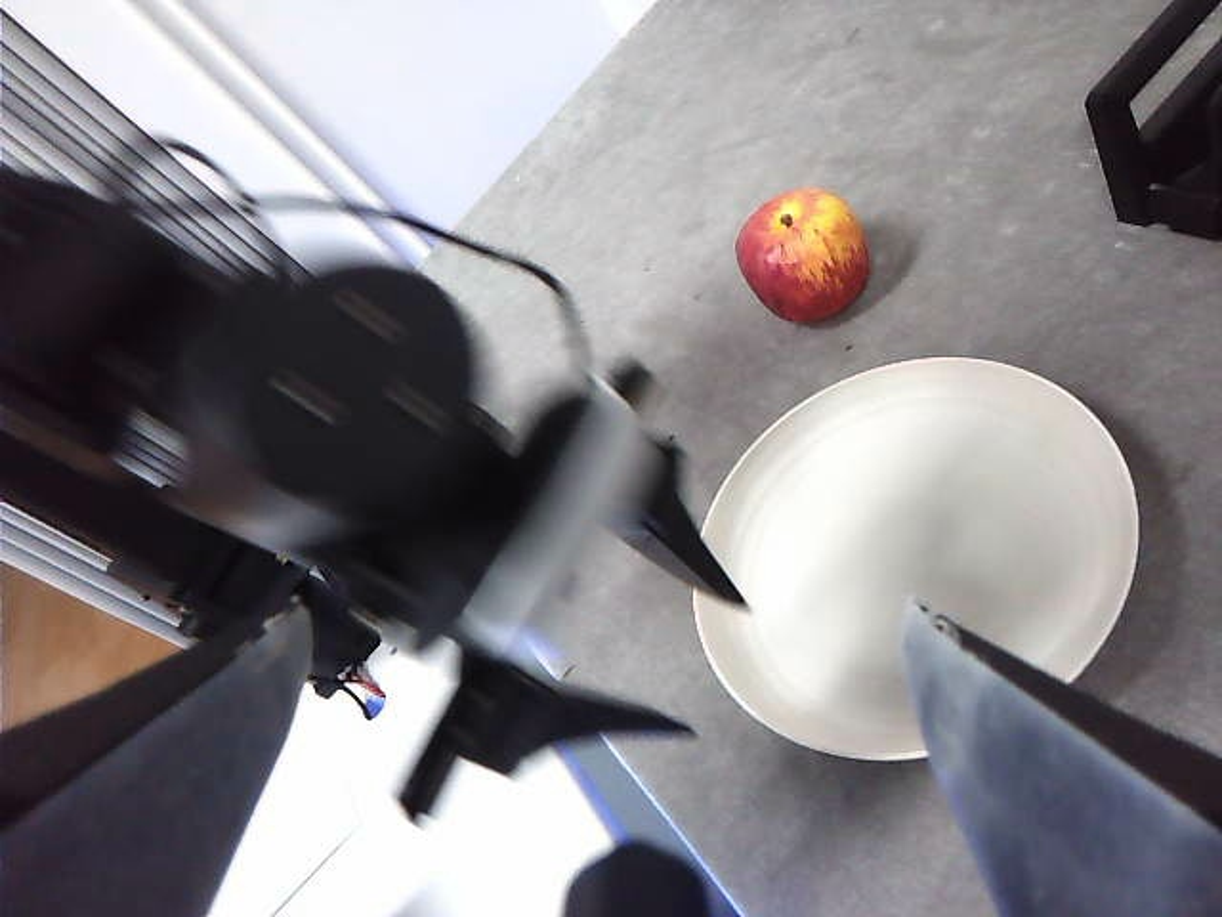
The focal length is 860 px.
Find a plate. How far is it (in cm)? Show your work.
Position in the image: (951, 482)
Edges: (708, 658), (1116, 446)
Size in pixels = √((1116 - 708)² + (658 - 446)²) = 460 px
True size ≈ 20.1 cm
Distance from the camera = focal length · true size / size in pixels = 860 · 20.1 / 460 = 37.6 cm
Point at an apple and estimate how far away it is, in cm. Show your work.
Position in the image: (804, 256)
Edges: (775, 197), (833, 314)
Size in pixels = √((833 - 775)² + (314 - 197)²) = 131 px
True size ≈ 7.6 cm
Distance from the camera = focal length · true size / size in pixels = 860 · 7.6 / 131 = 49.9 cm
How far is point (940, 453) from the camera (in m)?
0.42
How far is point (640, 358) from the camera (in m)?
0.61
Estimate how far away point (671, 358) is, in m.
0.59
